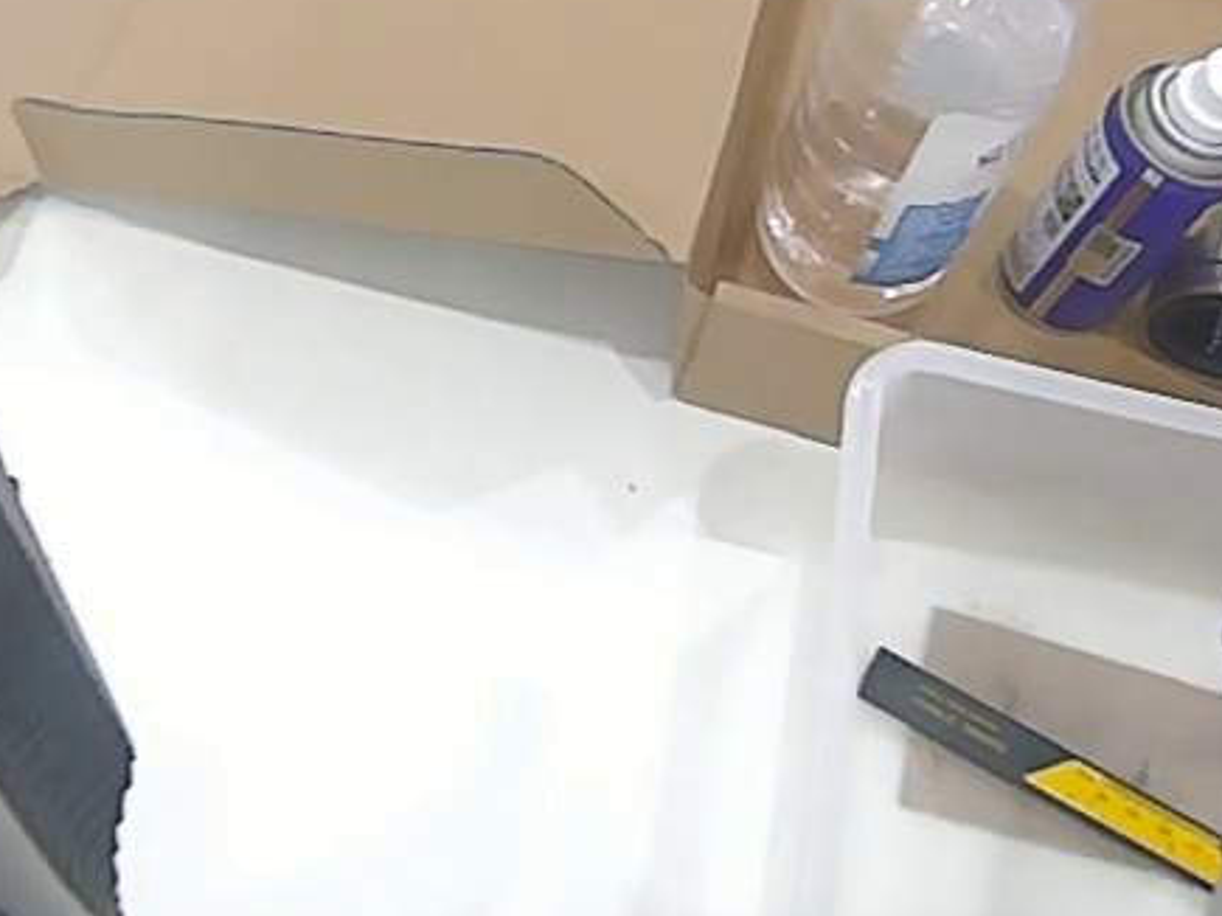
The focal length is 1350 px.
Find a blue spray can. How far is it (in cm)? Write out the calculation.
Pixel: (1172, 144)
Edge pixels: (1087, 137), (1190, 232)
Size in pixels = √((1190 − 1087)² + (232 − 137)²) = 140 px
True size ≈ 4.0 cm
Distance = focal length × true size / size in pixels = 1350 × 4.0 / 140 = 38.6 cm
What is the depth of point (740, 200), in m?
0.45
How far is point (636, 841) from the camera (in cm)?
35.6
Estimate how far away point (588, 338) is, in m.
0.42
